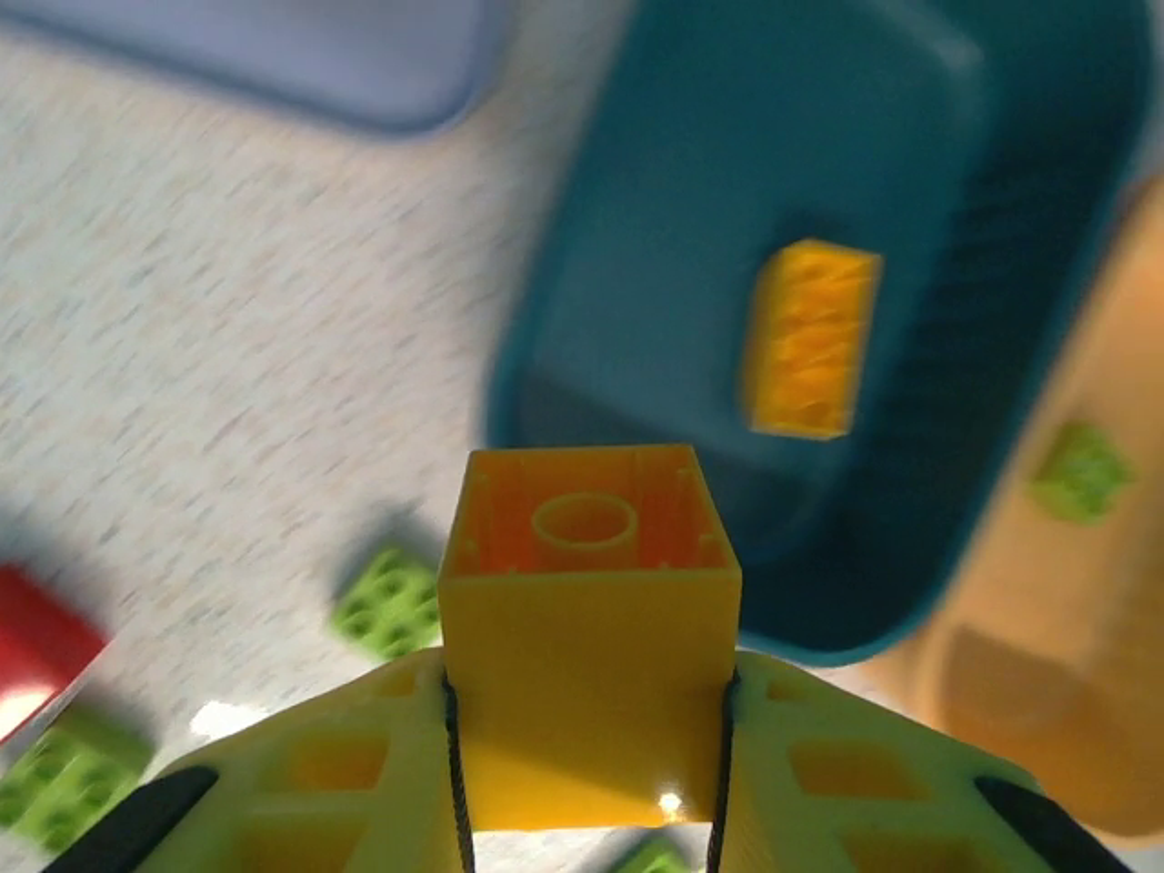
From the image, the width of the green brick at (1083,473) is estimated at 35 mm.
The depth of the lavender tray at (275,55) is 211 mm.
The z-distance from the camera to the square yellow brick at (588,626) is 75 mm.
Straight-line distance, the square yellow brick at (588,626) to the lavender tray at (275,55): 212 mm.
